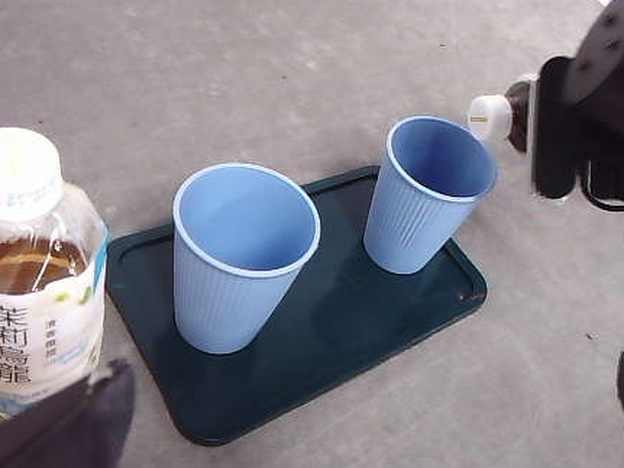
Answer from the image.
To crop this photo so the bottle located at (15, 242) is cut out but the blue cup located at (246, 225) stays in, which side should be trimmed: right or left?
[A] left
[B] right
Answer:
A
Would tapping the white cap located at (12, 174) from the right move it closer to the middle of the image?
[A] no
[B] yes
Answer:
A
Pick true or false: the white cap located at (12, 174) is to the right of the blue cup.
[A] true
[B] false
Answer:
B
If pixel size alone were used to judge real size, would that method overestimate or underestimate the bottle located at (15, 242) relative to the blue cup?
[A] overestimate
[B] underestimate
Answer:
A
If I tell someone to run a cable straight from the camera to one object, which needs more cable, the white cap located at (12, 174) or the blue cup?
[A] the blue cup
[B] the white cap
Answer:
A
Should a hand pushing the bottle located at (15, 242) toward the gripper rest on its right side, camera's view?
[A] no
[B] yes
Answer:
A
